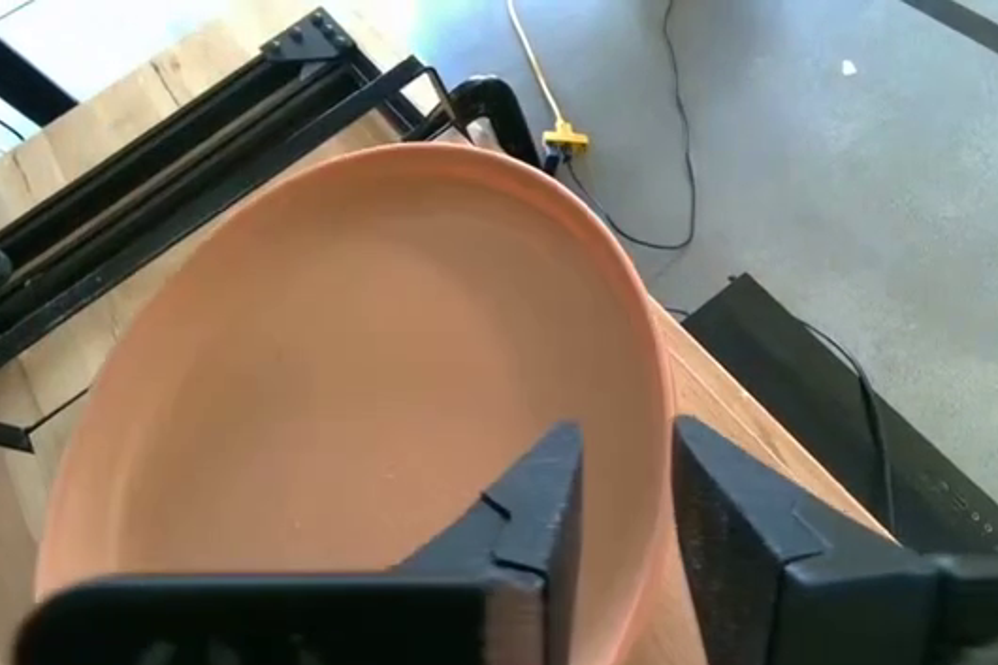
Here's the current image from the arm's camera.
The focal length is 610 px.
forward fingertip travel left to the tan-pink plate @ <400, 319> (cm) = 9.6
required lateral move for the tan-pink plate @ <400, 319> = left
